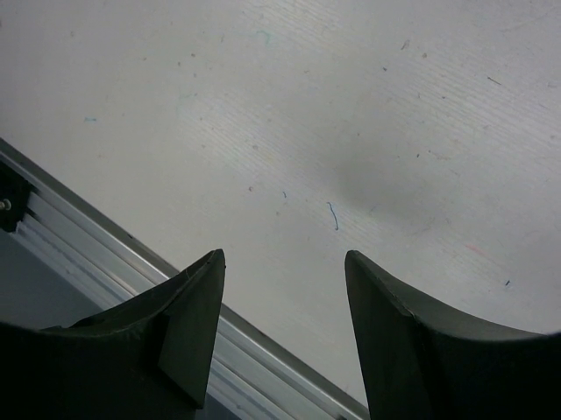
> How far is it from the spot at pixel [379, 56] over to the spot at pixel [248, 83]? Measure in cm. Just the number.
10.4
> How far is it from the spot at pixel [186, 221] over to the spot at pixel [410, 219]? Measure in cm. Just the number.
20.2
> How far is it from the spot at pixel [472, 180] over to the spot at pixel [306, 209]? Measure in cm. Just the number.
12.6
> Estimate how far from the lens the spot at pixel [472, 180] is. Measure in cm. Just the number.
24.2
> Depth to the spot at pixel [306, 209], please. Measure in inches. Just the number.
11.3
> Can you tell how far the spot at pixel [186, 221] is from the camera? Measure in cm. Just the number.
32.9
